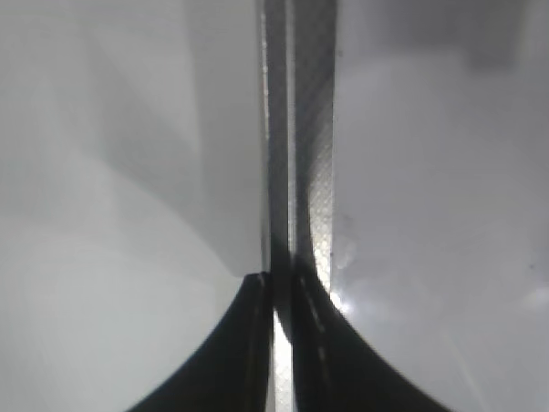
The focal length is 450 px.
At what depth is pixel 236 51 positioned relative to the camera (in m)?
0.10

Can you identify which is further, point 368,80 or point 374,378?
point 368,80

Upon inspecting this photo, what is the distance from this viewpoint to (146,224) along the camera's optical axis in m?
0.12

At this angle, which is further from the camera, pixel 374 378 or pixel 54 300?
pixel 54 300

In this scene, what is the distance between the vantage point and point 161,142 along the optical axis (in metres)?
0.11

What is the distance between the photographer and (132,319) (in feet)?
0.45

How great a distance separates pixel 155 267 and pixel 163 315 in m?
0.02

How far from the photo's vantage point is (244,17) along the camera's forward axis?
0.10 m

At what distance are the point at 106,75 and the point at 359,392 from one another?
8.7 cm

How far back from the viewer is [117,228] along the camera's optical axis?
0.12 metres

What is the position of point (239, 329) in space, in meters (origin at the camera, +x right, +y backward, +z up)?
(-0.007, -0.089, -0.024)

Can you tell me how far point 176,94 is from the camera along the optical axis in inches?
4.29

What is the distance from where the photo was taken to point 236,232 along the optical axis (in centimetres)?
12.7

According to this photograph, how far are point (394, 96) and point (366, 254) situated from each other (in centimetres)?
4.5

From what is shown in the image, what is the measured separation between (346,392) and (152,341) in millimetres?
89

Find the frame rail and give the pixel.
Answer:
(301, 121)

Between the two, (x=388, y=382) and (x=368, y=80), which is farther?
(x=368, y=80)

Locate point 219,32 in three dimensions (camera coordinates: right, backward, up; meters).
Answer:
(-0.013, -0.102, 0.040)
